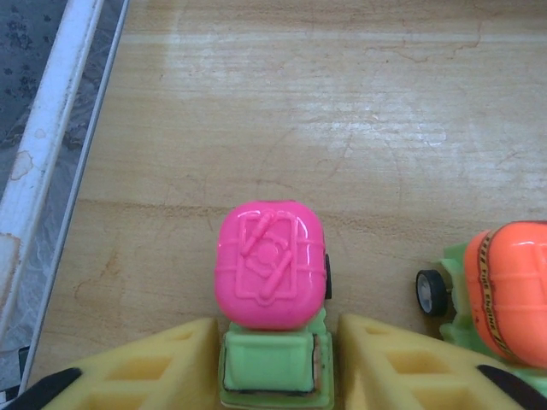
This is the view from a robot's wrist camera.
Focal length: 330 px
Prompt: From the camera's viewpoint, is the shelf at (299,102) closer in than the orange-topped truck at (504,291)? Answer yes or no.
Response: no

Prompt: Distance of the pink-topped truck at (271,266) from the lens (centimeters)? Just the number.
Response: 7.2

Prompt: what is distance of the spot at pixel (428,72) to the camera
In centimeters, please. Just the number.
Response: 11.9

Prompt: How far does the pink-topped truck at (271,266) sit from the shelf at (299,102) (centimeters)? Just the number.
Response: 7.0

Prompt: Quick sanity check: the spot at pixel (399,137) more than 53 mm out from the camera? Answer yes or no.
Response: yes

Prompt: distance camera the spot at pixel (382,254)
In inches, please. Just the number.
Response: 4.1

